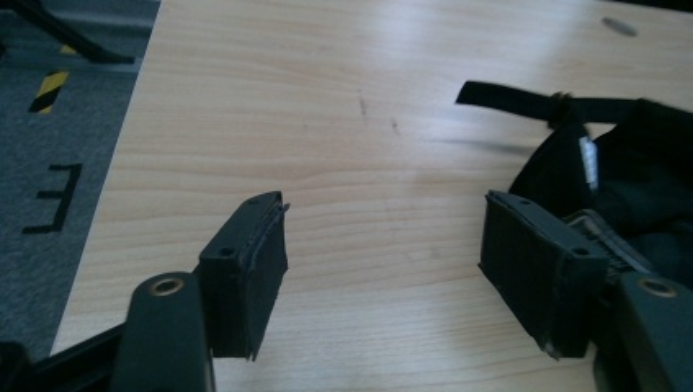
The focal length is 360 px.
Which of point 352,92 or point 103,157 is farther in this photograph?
point 103,157

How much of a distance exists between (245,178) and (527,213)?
0.144 meters

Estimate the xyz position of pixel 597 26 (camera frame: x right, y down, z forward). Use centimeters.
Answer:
(32.8, -21.9, 45.6)

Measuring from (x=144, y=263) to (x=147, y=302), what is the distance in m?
0.105

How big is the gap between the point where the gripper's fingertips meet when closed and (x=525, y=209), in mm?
42

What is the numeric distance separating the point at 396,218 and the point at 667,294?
13.7 centimetres

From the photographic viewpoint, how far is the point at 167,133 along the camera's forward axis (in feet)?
0.656

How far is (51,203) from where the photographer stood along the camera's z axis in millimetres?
750

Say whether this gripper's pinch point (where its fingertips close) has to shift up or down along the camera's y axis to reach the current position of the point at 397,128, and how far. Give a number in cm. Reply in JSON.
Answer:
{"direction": "up", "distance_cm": 5.3}

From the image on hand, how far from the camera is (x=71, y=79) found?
38.31 inches

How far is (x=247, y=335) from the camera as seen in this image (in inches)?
2.79

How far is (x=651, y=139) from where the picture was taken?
0.217m

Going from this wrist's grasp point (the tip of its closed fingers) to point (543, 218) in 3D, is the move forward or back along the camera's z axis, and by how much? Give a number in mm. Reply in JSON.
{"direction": "back", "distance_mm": 28}

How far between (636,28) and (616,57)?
13.6 cm

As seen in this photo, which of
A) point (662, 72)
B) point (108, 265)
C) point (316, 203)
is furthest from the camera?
point (662, 72)

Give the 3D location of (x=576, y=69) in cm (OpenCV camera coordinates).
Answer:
(23.8, -13.0, 36.1)

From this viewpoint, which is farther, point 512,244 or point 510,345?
point 510,345

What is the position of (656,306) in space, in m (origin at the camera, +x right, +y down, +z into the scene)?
(0.051, 0.018, 0.058)

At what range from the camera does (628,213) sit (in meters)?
0.186

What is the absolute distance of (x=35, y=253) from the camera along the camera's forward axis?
683 millimetres

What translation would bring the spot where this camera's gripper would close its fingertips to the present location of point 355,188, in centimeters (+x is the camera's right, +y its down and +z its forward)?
(-0.5, -1.0, 9.0)

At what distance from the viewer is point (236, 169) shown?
0.636ft

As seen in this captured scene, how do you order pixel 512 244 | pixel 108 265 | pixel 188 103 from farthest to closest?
1. pixel 188 103
2. pixel 108 265
3. pixel 512 244

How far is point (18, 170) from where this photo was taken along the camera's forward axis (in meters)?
0.779

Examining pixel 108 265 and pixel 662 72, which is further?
pixel 662 72

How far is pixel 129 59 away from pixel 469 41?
1.057m

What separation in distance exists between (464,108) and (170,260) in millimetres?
230
